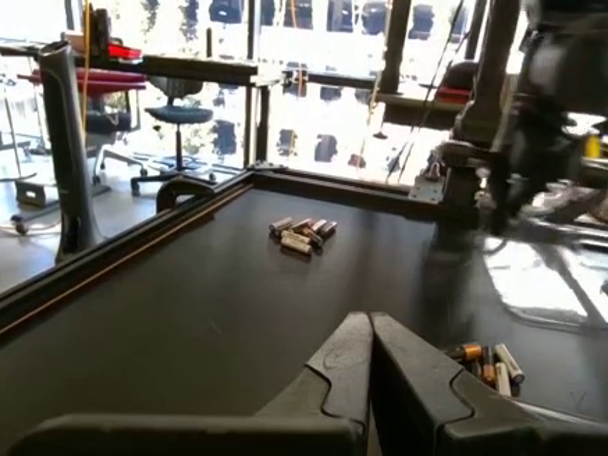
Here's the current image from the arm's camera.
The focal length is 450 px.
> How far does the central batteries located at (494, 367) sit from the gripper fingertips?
0.303 meters
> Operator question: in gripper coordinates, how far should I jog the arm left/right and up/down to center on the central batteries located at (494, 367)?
right 0.138 meters, then down 0.158 meters
